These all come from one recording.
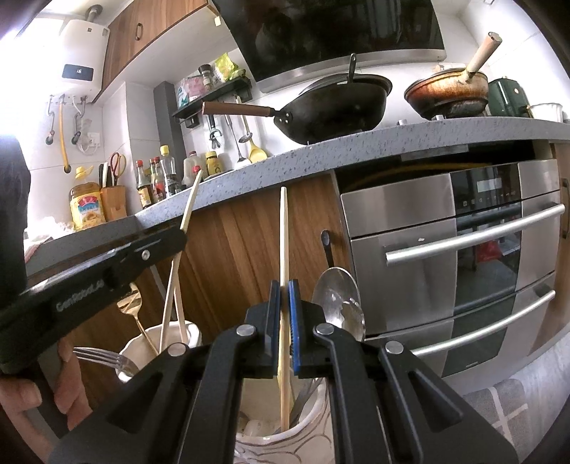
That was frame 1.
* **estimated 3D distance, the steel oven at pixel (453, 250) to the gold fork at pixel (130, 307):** 42.2 centimetres
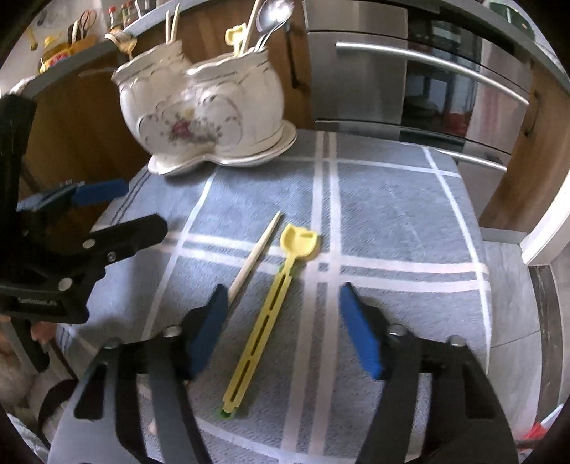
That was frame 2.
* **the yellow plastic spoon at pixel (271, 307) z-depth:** 12.7 centimetres
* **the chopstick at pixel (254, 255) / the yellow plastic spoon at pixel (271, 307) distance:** 4.1 centimetres
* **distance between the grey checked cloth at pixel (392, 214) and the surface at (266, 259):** 10.6 centimetres
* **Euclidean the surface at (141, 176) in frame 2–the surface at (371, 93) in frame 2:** 45.9 centimetres
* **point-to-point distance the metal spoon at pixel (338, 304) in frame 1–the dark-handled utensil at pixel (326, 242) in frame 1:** 22.2 centimetres
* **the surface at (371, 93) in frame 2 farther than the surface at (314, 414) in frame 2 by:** 27.9 centimetres
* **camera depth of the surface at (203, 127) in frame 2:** 17.2 centimetres
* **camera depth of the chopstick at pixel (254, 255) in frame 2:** 15.4 centimetres
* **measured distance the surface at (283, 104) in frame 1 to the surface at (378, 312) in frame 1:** 87.8 centimetres
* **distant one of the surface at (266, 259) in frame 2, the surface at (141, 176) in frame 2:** The surface at (141, 176) in frame 2
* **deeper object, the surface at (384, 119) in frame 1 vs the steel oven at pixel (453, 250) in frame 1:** The surface at (384, 119) in frame 1
